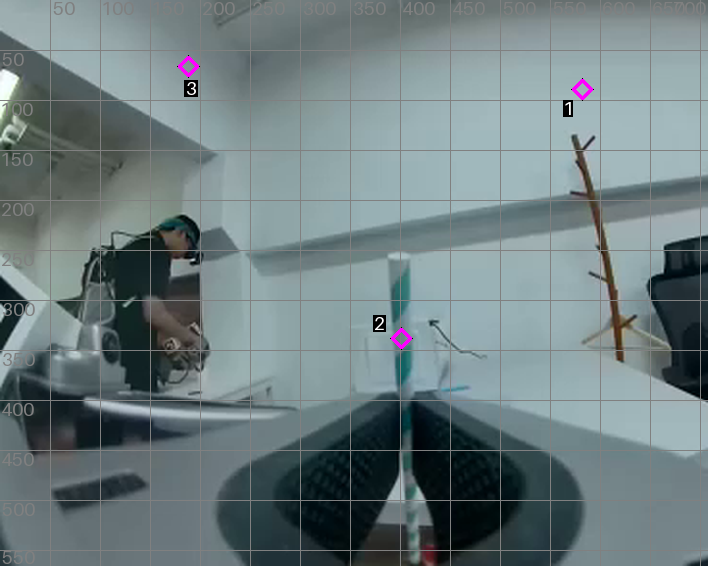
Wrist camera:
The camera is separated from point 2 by 0.1 m.
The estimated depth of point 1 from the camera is 1.1 m.
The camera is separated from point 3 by 1.5 m.
